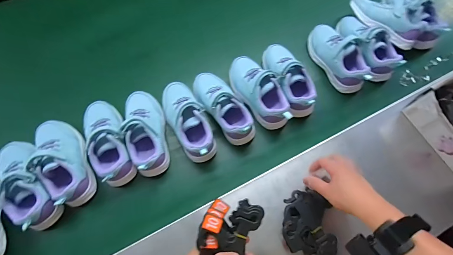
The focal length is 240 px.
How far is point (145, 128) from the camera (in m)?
0.47
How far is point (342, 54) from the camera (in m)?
0.55
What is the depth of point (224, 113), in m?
0.49
